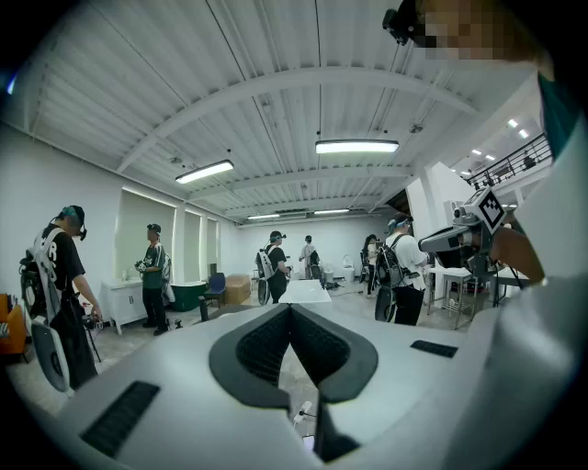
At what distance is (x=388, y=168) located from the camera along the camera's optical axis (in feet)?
8.527

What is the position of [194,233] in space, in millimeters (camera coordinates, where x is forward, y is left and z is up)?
(3891, 3143, 42)

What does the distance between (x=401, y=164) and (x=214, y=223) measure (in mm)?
6084

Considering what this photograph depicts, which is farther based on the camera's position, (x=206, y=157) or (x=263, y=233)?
(x=263, y=233)

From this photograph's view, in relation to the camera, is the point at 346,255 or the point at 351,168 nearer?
the point at 351,168

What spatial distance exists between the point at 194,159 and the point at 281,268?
2.492 m

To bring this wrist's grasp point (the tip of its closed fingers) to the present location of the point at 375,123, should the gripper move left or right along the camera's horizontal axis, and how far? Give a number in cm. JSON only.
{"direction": "right", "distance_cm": 117.7}

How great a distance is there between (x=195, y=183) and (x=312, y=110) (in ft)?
9.822

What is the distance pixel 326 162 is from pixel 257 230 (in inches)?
144.65

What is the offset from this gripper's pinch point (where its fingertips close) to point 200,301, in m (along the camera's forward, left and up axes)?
(0.785, 0.717, -0.461)

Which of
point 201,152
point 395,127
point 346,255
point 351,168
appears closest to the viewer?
point 395,127

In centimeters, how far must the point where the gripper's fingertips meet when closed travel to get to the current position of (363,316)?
305.9

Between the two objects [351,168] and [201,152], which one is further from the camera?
[351,168]

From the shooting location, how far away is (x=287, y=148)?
2104 millimetres

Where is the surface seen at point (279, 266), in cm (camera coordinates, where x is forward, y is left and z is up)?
(217.9, 21.2, -50.9)

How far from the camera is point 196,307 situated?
110.96 inches

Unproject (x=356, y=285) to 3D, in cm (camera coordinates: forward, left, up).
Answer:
(461.4, -231.4, -182.0)

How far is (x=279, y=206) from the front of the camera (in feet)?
15.352

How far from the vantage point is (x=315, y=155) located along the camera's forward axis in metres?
2.331

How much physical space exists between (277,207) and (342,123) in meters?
3.392

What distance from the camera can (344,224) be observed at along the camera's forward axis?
16.794ft

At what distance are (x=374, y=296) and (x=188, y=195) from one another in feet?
19.015

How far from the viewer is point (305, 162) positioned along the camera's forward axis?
8.366ft

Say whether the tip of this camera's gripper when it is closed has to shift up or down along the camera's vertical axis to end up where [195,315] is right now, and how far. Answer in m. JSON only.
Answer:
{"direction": "down", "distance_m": 1.697}

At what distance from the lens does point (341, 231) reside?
201.24 inches

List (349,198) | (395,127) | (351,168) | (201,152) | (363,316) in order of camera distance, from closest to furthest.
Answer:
(395,127)
(201,152)
(363,316)
(351,168)
(349,198)

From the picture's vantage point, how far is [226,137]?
168.7 centimetres
